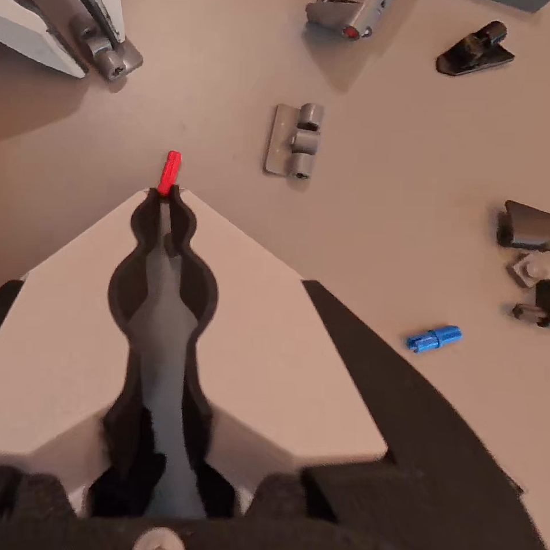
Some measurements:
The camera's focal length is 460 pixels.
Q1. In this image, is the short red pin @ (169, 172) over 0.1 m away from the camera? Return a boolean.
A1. True

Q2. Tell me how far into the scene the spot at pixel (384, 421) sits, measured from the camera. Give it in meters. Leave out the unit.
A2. 0.076

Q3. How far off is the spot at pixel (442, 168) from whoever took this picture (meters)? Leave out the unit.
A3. 0.169

